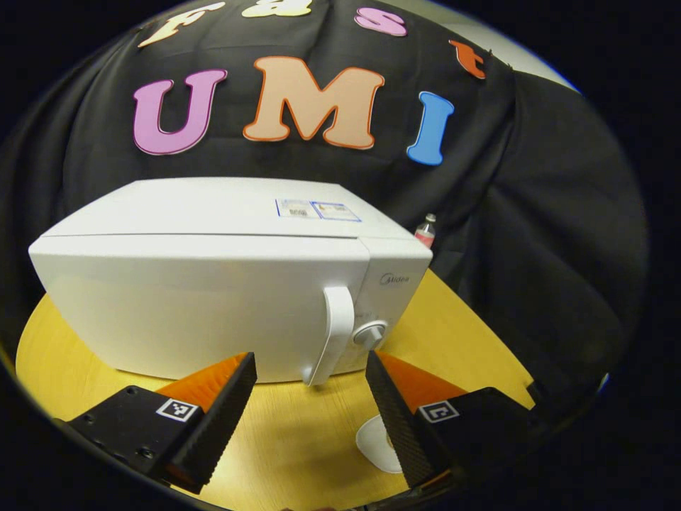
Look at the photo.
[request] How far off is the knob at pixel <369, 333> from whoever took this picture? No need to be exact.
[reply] It's 22 centimetres away.
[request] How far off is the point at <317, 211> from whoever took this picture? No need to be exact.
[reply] It's 23 centimetres away.
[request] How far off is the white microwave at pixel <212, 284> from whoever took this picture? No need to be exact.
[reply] It's 14 centimetres away.
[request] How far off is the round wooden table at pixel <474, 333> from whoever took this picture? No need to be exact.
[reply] It's 40 centimetres away.
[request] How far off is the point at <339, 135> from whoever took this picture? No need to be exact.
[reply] It's 52 centimetres away.
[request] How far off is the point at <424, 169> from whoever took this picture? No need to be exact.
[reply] It's 63 centimetres away.
